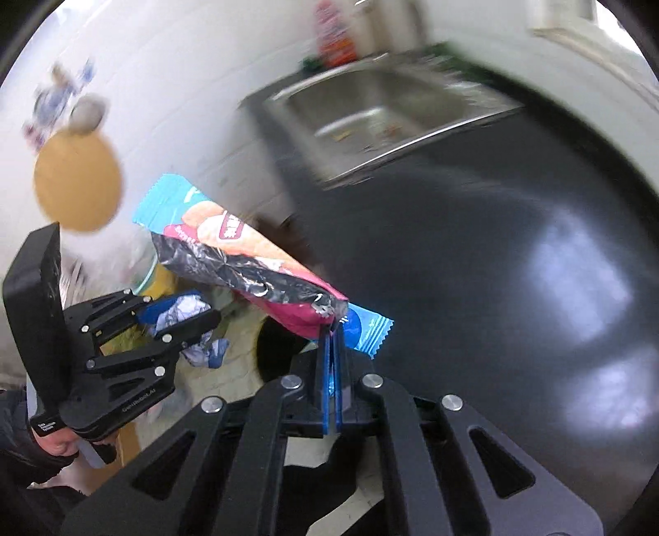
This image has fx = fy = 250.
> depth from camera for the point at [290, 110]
48 cm
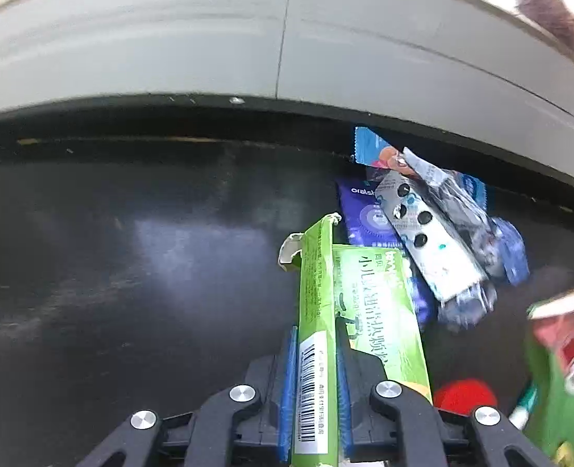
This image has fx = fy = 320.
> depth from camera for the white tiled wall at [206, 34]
21 cm
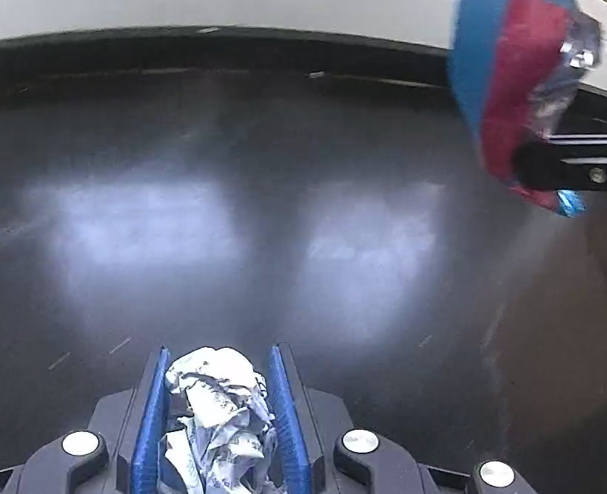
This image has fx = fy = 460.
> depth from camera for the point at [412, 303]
29 cm
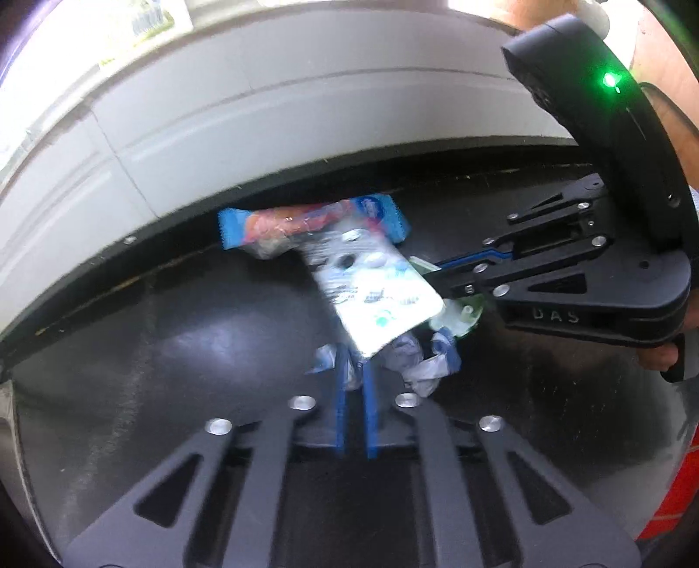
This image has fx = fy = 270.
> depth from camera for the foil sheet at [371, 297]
13 cm
